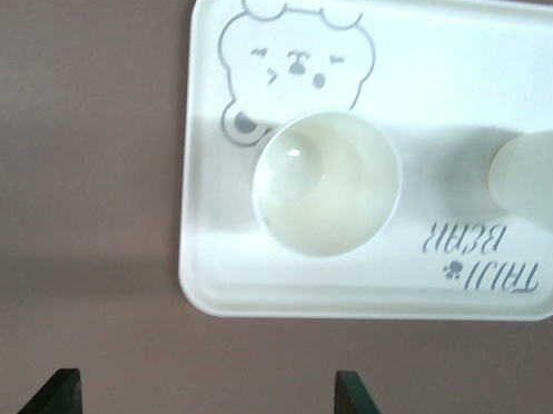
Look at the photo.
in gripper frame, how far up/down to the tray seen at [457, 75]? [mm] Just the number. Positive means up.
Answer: 157
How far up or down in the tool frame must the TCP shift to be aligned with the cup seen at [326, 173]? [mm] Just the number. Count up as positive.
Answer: 90
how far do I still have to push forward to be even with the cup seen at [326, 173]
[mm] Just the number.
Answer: 134
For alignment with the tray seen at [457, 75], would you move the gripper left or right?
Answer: right
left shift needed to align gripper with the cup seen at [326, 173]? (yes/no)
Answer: No
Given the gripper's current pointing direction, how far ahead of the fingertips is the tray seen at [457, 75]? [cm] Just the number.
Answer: 14.2
